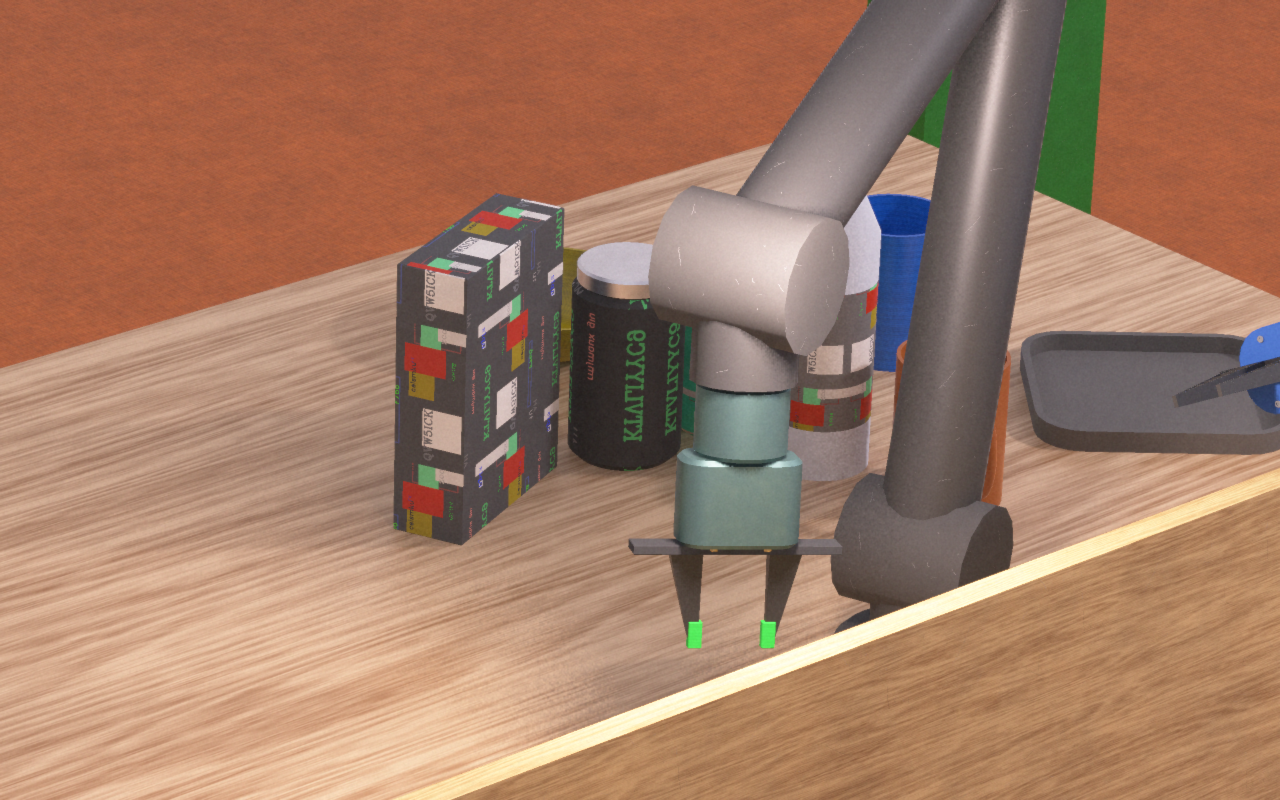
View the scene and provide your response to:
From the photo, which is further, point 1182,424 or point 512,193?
point 512,193

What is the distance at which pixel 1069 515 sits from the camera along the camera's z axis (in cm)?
376.3

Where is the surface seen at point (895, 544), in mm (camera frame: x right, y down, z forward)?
(171, 97, 3432)

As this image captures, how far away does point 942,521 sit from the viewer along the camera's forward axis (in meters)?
3.428

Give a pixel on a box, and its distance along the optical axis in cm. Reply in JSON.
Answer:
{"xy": [477, 367], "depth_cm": 364.3}

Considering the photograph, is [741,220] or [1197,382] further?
[1197,382]

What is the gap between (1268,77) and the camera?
642.1 cm

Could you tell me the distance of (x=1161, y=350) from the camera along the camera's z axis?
403.0 centimetres

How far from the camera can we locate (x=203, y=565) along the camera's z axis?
3643mm

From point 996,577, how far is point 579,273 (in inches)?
25.98

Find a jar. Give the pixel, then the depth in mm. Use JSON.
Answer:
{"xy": [622, 364], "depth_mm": 3765}

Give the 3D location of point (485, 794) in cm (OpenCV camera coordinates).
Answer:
(-8.9, 22.6, 293.7)

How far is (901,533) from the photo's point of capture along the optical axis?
11.264 feet

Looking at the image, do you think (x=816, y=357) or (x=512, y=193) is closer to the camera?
(x=816, y=357)

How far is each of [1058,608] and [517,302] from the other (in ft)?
2.005

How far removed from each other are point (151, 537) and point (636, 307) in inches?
15.42

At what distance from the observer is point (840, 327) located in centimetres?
375.2

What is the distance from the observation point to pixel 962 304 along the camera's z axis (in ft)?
11.159

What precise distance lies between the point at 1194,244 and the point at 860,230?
2240 millimetres
